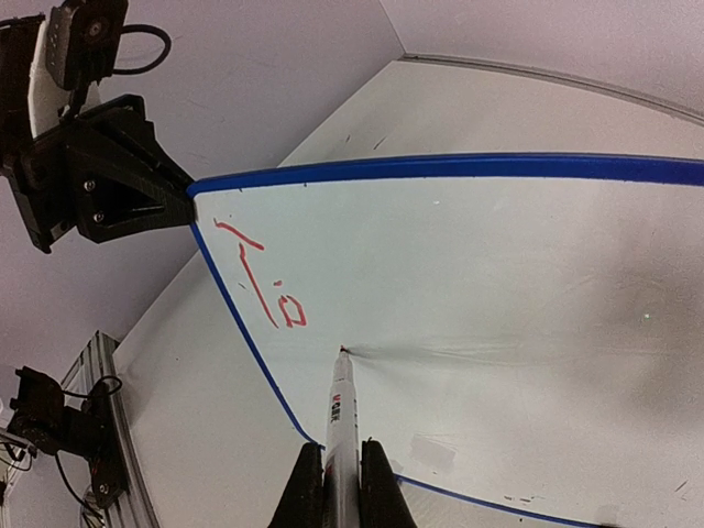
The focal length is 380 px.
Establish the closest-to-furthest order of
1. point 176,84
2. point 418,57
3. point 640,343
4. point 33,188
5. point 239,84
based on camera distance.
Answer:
point 640,343
point 33,188
point 176,84
point 239,84
point 418,57

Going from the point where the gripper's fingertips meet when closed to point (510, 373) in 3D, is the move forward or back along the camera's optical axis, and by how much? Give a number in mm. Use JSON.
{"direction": "forward", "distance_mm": 38}

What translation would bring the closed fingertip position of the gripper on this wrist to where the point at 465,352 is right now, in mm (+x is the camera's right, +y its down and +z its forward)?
(45, -18, 44)

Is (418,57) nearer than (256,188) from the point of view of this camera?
No

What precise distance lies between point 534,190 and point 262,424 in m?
0.329

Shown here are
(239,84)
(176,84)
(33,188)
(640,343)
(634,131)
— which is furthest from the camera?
(239,84)

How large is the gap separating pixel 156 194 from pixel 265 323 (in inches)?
3.46

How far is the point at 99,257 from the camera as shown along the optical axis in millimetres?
500

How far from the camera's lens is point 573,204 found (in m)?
0.082

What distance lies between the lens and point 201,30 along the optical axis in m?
0.441

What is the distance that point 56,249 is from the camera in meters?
0.453

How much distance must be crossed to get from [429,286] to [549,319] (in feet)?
0.138

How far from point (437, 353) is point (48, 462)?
2.432ft

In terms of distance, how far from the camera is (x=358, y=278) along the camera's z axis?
143mm

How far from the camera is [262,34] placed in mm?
492

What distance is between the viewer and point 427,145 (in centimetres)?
44.1

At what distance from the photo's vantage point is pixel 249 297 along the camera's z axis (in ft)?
0.626

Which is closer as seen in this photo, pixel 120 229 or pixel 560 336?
pixel 560 336

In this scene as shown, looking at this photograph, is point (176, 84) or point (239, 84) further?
point (239, 84)

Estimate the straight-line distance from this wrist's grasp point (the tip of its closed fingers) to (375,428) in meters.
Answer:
0.126

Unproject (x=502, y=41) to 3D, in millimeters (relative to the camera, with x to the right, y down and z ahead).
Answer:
(231, -328, 453)

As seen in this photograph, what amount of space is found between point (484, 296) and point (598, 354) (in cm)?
4.5

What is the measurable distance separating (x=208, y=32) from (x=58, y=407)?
54.1 cm

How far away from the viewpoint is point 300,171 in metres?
0.126

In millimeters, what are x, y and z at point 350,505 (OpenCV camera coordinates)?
(1, 51, 70)

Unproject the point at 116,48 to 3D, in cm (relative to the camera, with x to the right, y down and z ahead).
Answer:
(-11.6, -11.1, 14.7)

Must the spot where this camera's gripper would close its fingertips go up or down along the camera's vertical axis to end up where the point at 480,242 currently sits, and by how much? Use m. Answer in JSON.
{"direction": "up", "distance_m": 0.058}
